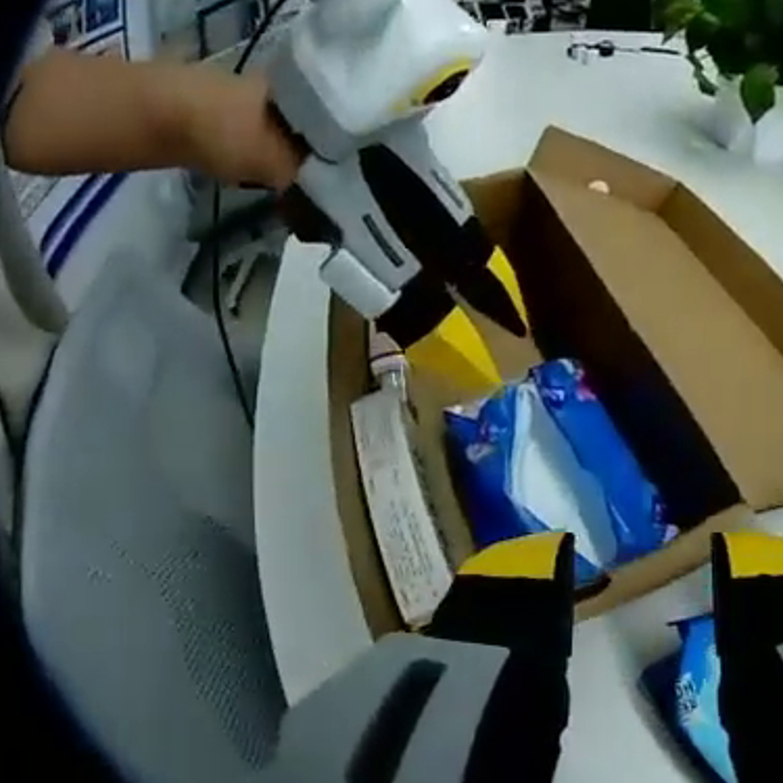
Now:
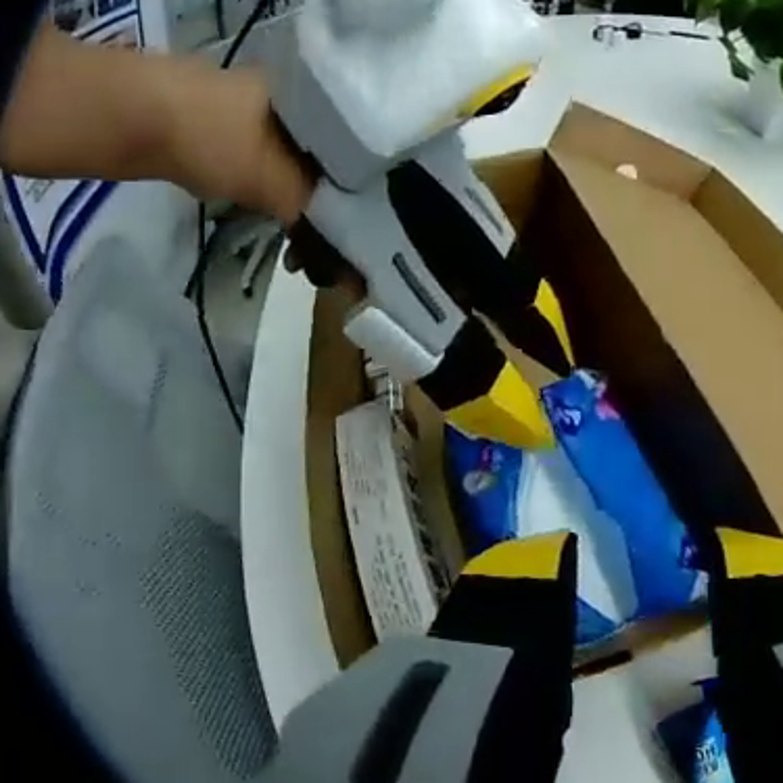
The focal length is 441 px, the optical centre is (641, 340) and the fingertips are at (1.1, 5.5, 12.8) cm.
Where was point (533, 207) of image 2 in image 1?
[516, 221]
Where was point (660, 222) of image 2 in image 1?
[630, 232]
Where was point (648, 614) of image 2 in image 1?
[625, 560]
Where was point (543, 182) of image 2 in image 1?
[525, 199]
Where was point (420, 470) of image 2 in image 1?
[422, 453]
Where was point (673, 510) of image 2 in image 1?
[643, 472]
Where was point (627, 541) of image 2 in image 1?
[606, 497]
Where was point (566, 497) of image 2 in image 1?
[553, 461]
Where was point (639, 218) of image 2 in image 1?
[611, 228]
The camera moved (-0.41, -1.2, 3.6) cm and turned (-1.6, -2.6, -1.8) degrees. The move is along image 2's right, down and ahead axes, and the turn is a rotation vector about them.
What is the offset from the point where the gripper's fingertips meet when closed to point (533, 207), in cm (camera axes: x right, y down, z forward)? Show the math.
Same point in image 1: (516, 221)
Lens distortion: small
With the camera's turn undone = (516, 221) rotated by (1.6, 2.6, 1.8) degrees = (540, 206)
Disparity in x = 540 - 533 = 7 px, too small to triangulate
Depth by eye ≈ 30.8 cm
Right of the camera ≈ -7.9 cm
Down from the camera ≈ -9.8 cm
From the fingertips = (right, down, depth) - fingertips = (-7.9, -9.8, 30.8) - (1.1, 5.5, 12.8) = (-9.0, -15.3, 18.0) cm
Is that point where the fingertips would close? no
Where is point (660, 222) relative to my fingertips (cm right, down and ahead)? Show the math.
Same point in image 1: (630, 232)
Lens distortion: small
With the camera's turn undone = (630, 232) rotated by (1.6, 2.6, 1.8) degrees = (654, 219)
Disparity in x = 654 - 660 = -6 px, too small to triangulate
Depth by eye ≈ 29.1 cm
Right of the camera ≈ 1.3 cm
Down from the camera ≈ -8.0 cm
From the fingertips = (right, down, depth) - fingertips = (1.3, -8.0, 29.1) - (1.1, 5.5, 12.8) = (0.2, -13.5, 16.3) cm
Is that point where the fingertips would close? no
